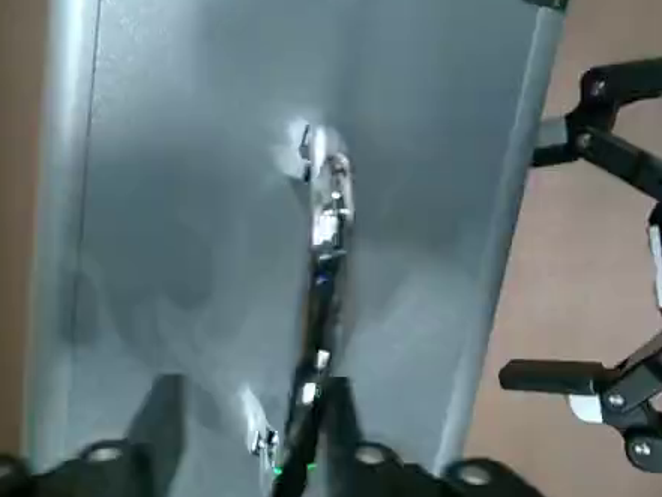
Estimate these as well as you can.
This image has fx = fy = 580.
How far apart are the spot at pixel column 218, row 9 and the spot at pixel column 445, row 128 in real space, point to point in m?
0.075

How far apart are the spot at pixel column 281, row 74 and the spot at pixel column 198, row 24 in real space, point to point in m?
0.024

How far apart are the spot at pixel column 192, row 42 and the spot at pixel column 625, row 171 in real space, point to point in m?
0.146

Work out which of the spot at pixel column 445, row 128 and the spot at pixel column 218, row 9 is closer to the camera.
spot at pixel column 218, row 9

